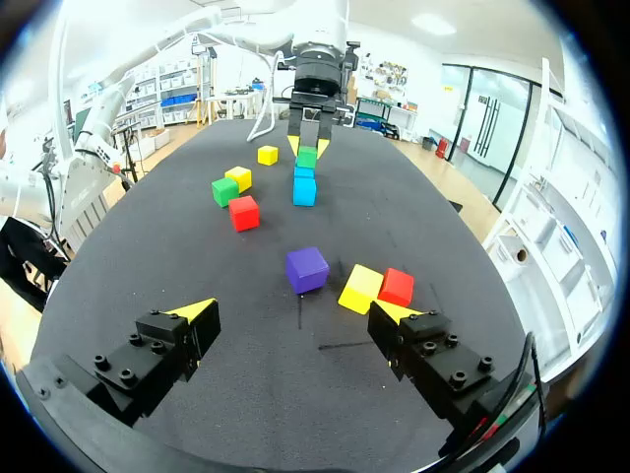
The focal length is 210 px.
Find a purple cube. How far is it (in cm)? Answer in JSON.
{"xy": [307, 266], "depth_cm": 18.1}
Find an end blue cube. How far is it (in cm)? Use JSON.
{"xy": [305, 186], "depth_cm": 28.9}
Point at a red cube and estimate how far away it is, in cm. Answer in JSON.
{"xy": [243, 209], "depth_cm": 23.6}
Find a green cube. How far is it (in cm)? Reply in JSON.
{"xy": [223, 187], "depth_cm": 26.9}
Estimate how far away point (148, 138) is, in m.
2.183
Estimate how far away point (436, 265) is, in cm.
23.4
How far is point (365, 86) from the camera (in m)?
3.373
